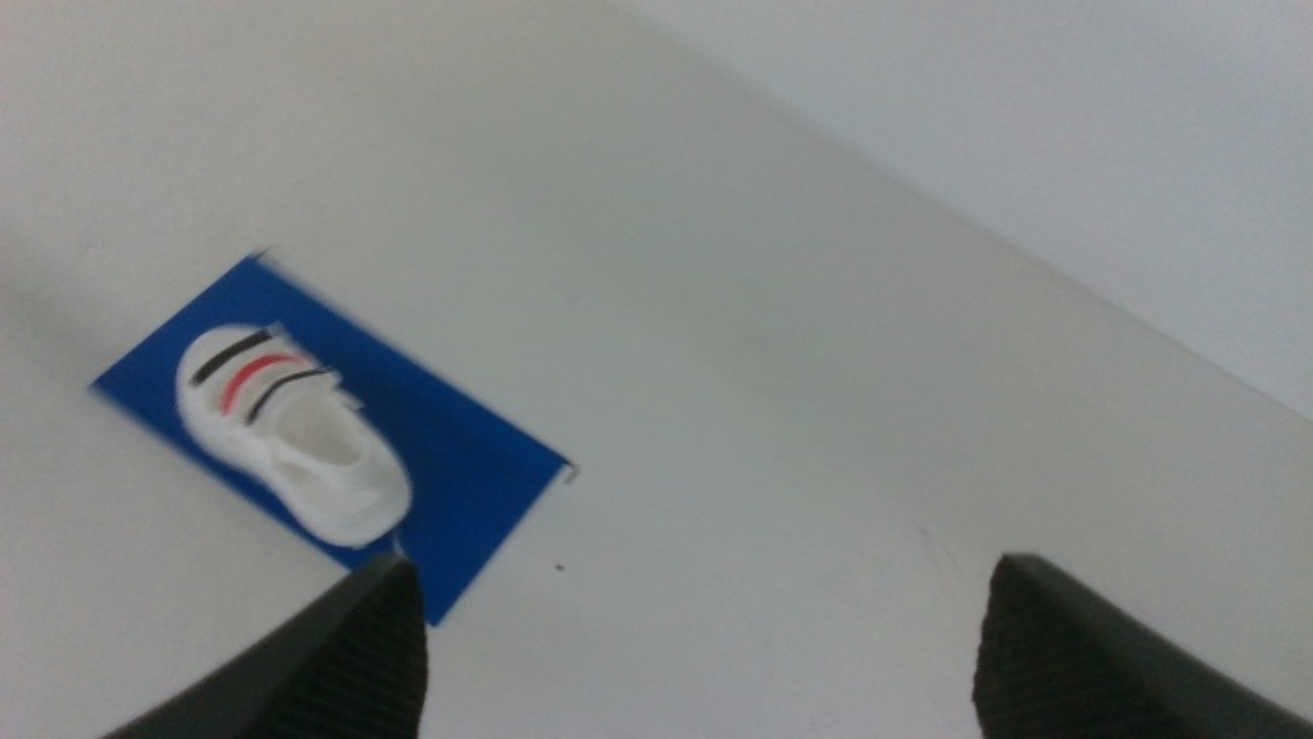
How much is the width of the mat?
Answer:
10.2 centimeters
